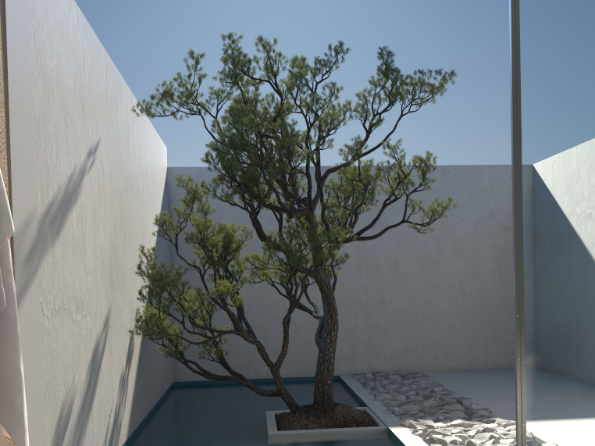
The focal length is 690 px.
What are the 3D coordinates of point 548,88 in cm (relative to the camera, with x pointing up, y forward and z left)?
(63, 331, -119)

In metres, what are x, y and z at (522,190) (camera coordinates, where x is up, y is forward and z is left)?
(0.15, 3.26, -1.06)

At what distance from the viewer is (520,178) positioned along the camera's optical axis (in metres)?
3.25

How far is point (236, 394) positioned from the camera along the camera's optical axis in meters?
7.95

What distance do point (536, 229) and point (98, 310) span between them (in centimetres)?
293

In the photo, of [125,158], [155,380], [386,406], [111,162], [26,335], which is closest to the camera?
[26,335]

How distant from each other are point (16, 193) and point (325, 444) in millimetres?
3186

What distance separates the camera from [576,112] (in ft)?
10.9

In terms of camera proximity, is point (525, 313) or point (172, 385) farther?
point (172, 385)

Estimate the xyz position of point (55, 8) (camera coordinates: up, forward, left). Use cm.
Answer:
(118, 404, 133)

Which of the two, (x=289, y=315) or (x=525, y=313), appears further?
(x=289, y=315)

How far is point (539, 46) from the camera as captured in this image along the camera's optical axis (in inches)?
131

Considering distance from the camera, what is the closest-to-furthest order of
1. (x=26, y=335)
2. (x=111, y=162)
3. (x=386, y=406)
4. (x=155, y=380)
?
1. (x=26, y=335)
2. (x=111, y=162)
3. (x=386, y=406)
4. (x=155, y=380)

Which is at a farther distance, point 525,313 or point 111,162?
point 111,162

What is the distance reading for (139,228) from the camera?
658 centimetres

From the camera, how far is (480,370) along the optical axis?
29.6 feet

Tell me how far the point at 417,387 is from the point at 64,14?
5.31m

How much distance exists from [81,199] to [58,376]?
1.20 m

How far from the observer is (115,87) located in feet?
18.8

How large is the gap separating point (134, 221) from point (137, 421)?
5.86ft

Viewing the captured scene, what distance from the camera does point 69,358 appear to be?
3893mm

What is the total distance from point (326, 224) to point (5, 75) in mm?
3086

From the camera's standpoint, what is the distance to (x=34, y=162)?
136 inches
